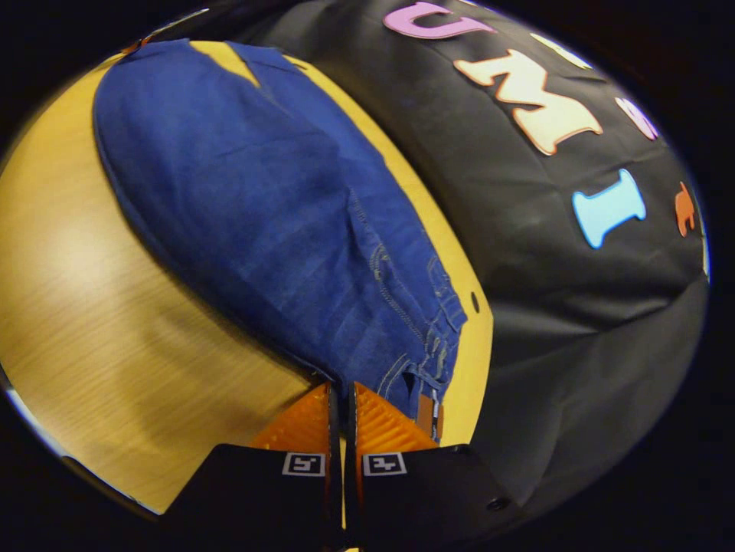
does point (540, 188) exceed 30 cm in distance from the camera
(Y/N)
Y.
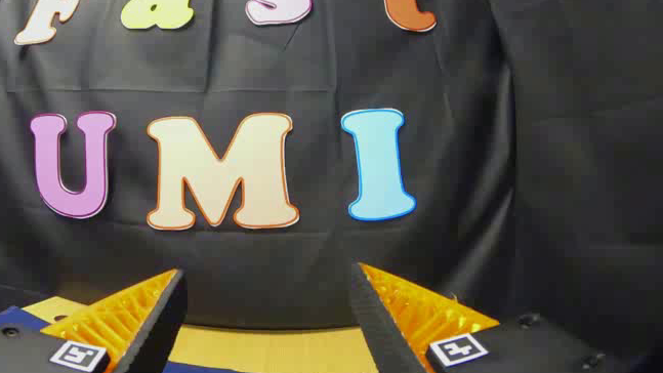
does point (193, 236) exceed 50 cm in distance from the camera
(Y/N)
Y.
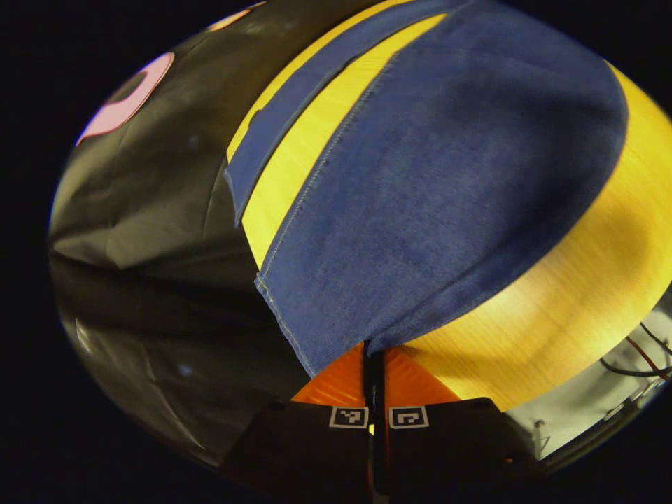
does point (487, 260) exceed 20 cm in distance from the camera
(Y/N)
N.
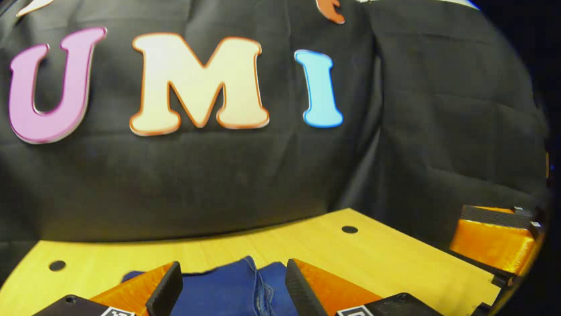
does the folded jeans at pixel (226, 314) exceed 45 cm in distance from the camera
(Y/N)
N.
